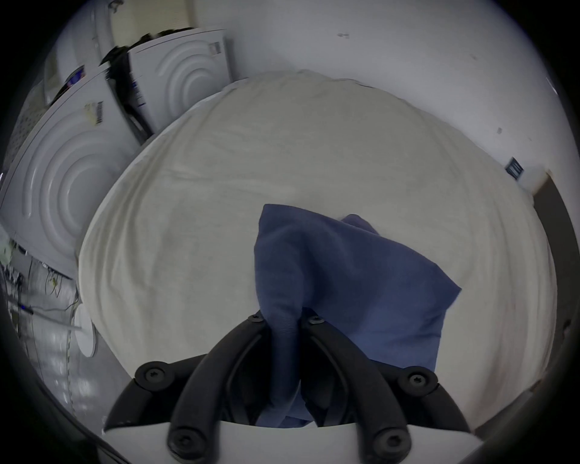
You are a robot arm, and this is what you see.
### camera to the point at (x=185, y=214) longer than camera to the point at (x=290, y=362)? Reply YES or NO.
YES

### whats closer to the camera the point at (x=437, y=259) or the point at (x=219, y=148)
point at (x=437, y=259)

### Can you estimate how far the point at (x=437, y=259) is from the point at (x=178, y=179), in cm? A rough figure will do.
44

